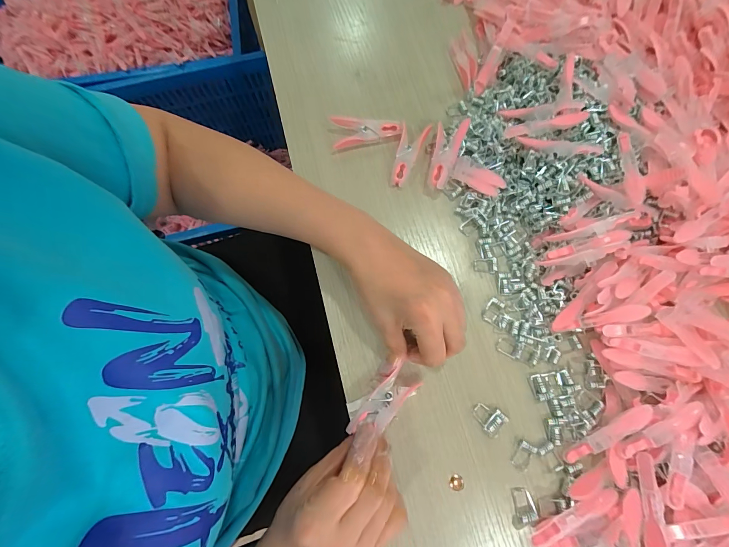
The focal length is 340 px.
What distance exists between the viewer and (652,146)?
0.328m

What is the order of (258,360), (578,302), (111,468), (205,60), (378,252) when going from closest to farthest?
(111,468)
(378,252)
(578,302)
(258,360)
(205,60)

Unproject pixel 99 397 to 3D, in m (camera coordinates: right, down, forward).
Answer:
(-0.145, 0.068, 0.183)

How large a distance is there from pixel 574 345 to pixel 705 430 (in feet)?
0.349

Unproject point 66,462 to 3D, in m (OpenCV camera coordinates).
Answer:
(-0.152, 0.096, 0.171)

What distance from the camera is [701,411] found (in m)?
0.274

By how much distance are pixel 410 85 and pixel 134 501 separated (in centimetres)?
44.4

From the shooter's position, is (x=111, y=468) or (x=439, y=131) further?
(x=439, y=131)

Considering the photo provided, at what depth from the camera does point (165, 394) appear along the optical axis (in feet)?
0.647

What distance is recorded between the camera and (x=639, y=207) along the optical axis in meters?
0.313

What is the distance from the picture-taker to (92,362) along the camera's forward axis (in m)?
0.178

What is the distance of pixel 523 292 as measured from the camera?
0.326 metres

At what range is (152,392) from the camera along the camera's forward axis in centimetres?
19.4

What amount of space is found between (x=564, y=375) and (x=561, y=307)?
6.2 centimetres

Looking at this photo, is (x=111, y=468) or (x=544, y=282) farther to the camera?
(x=544, y=282)

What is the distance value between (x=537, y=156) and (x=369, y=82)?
0.699 ft

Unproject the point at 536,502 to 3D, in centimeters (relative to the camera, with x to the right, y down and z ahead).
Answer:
(14.3, 18.9, 27.7)

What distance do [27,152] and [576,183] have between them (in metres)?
0.421

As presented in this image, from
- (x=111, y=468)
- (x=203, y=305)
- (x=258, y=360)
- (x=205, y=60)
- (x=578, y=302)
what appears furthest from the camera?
(x=205, y=60)

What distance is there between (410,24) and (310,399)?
1.659ft

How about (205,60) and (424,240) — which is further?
(205,60)

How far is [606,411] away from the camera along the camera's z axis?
296 millimetres

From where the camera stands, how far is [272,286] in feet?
1.681
